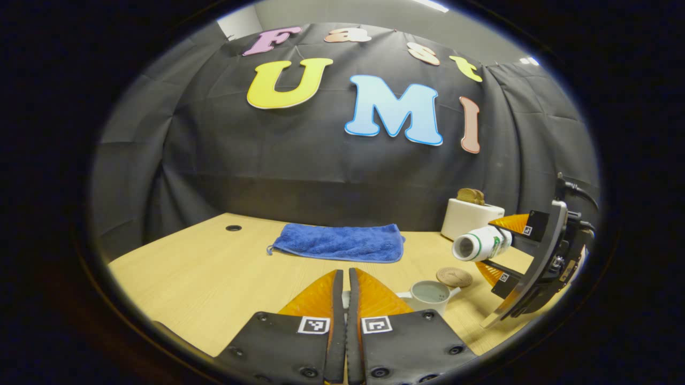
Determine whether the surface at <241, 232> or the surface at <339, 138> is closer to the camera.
the surface at <241, 232>
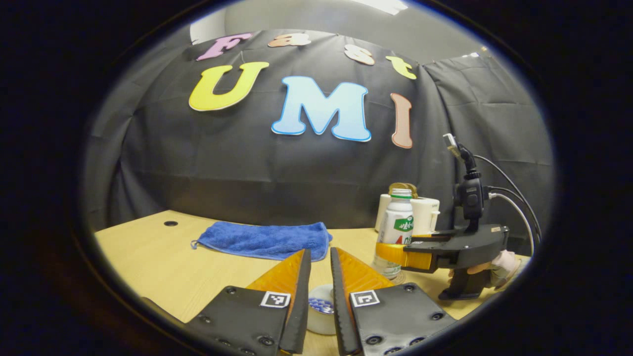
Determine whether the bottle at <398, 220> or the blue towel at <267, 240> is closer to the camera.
the bottle
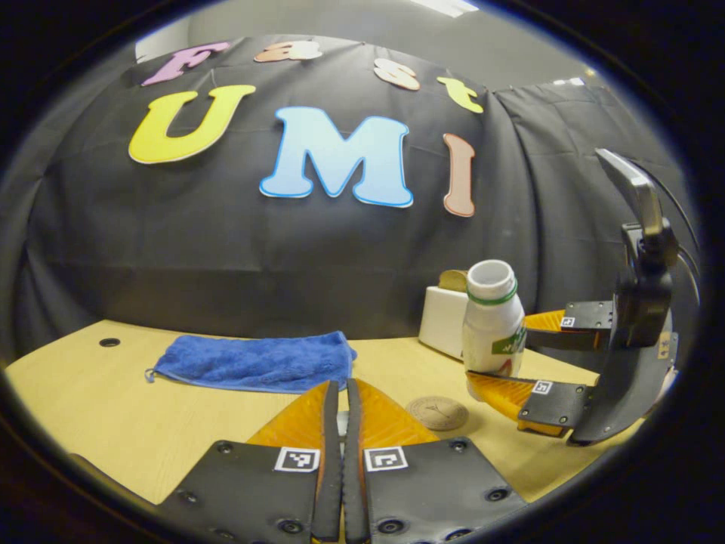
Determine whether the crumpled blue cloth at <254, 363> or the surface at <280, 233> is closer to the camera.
the crumpled blue cloth at <254, 363>
